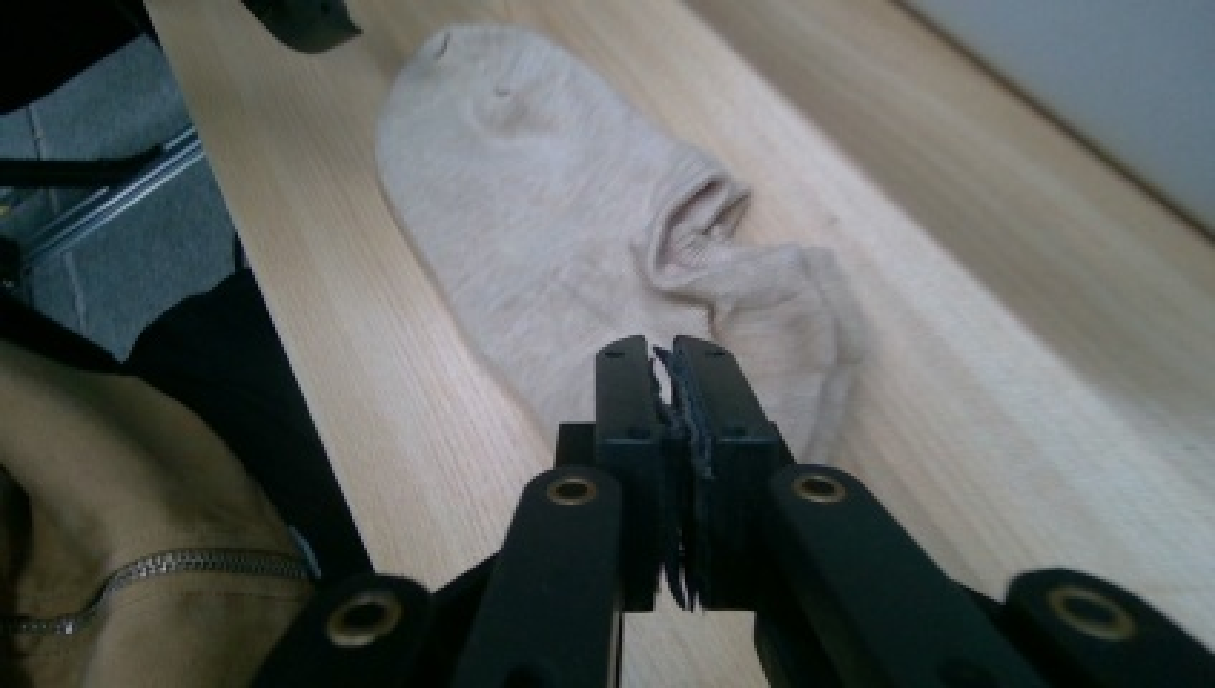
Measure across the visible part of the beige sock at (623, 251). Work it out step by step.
Real size ≈ 9.0 cm
Endpoints: (513, 386), (704, 154)
Size in pixels = sqrt((704 - 513)^2 + (386 - 154)^2) = 301 px
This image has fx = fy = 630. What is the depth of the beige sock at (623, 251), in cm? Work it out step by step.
Depth = focal length * real size / size in pixels = 630 * 9.0 / 301 = 18.8 cm
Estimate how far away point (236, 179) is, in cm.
23.5
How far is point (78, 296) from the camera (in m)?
1.162
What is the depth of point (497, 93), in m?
0.216
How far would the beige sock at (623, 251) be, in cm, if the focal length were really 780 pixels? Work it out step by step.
Depth = focal length * real size / size in pixels = 780 * 9.0 / 301 = 23.3 cm
